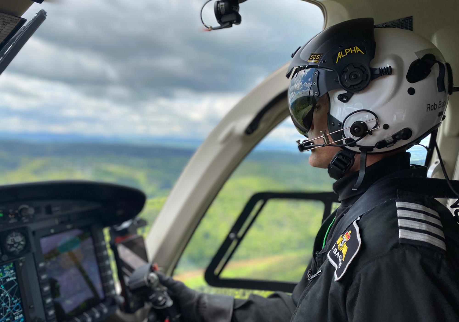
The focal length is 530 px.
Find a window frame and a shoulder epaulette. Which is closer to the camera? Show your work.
Window frame: pixel (236, 241), depth ≈ 166.4 cm
Shoulder epaulette: pixel (419, 225), depth ≈ 78.2 cm
Depths: 78.2 < 166.4
Closer to the camera: shoulder epaulette
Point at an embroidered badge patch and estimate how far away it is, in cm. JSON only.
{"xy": [345, 249], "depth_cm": 80.8}
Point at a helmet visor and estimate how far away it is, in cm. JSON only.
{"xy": [302, 99], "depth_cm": 93.5}
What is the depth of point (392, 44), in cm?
88.8
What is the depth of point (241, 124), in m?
1.610
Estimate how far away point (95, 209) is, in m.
1.489
